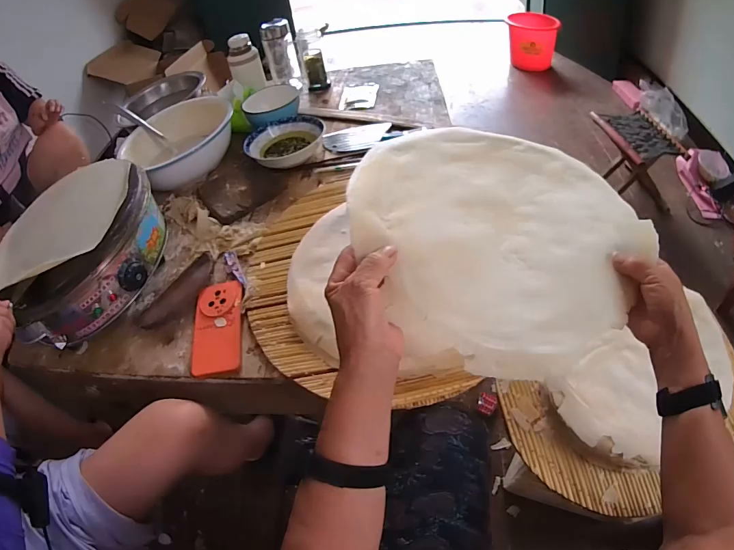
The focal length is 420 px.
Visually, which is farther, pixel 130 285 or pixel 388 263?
pixel 130 285

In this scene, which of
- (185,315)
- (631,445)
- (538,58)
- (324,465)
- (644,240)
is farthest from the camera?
(538,58)

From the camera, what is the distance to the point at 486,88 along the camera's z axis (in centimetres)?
186.0

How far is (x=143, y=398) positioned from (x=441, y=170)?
67.5cm

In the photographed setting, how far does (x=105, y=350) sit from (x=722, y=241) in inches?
64.75

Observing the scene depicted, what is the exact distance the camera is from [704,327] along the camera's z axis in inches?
21.03

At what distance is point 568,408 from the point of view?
563 millimetres

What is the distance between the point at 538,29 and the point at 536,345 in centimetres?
193.8

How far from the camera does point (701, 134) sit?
1.203 m

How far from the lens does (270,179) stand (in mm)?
826

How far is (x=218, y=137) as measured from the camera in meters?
0.866

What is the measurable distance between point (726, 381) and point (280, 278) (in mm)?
746

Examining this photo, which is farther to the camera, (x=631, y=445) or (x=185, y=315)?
(x=185, y=315)

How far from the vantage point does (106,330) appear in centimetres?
63.1

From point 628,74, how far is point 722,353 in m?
1.687

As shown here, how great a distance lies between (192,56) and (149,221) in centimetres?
168.5

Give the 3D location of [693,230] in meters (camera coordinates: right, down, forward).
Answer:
(1.070, -0.136, 1.072)

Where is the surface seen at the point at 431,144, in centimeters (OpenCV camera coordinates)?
(8.2, -16.8, 51.8)

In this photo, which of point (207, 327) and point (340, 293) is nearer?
point (340, 293)

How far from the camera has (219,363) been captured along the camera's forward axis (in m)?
0.561

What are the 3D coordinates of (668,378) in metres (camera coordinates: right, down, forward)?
(0.291, 0.106, 0.326)

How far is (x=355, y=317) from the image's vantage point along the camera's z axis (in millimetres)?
351

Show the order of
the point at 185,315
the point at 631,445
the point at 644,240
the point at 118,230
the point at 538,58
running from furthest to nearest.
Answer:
1. the point at 538,58
2. the point at 185,315
3. the point at 118,230
4. the point at 631,445
5. the point at 644,240
